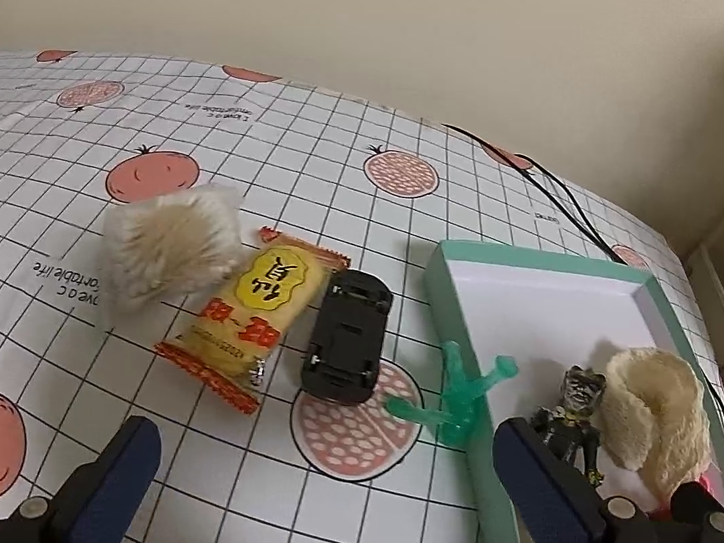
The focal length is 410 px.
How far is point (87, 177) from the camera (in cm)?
26.4
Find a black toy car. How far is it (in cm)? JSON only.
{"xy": [343, 357], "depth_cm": 18.5}
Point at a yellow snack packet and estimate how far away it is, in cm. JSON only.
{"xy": [242, 323], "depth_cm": 18.6}
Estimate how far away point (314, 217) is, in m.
0.277
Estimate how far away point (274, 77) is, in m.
0.403
